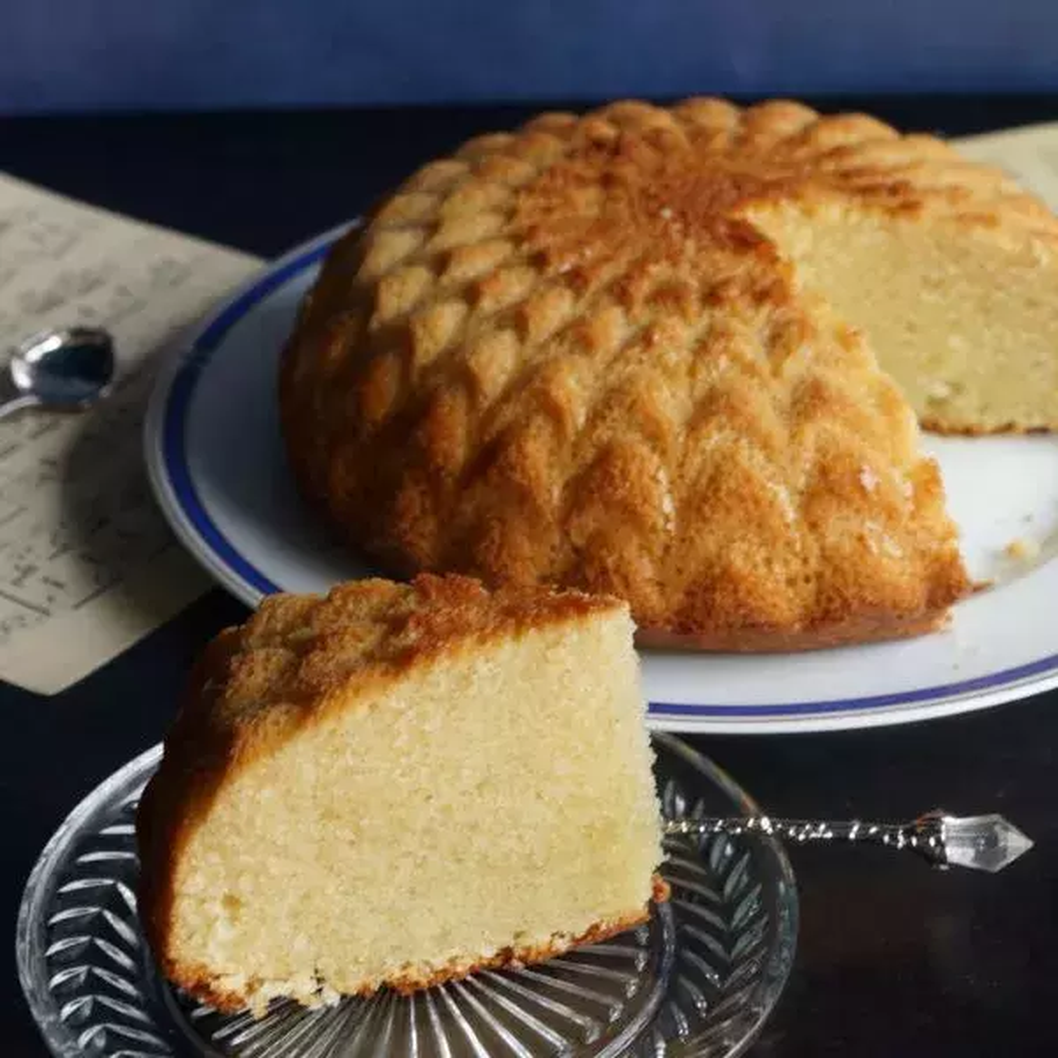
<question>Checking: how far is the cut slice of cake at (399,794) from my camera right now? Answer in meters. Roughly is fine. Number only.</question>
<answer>0.56</answer>
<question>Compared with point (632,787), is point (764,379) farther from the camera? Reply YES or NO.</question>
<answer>YES.</answer>
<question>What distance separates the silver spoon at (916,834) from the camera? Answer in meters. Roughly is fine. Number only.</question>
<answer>0.60</answer>
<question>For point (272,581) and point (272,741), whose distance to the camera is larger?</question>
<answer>point (272,581)</answer>
